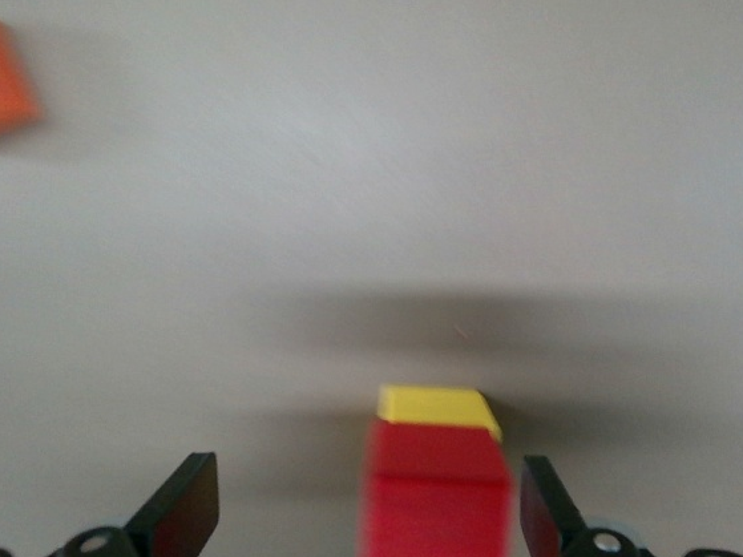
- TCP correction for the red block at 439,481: Right: 2 cm / down: 1 cm
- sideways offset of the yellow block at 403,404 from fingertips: Right: 1 cm
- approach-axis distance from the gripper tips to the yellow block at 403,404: 8 cm
